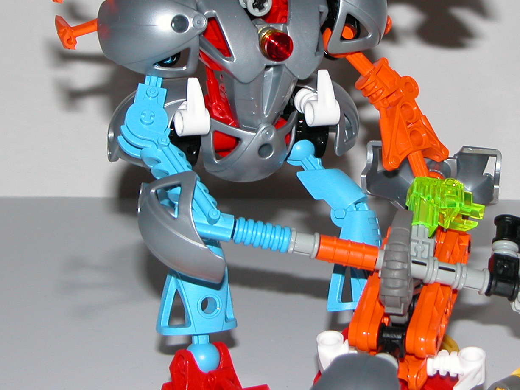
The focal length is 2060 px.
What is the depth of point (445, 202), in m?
0.578
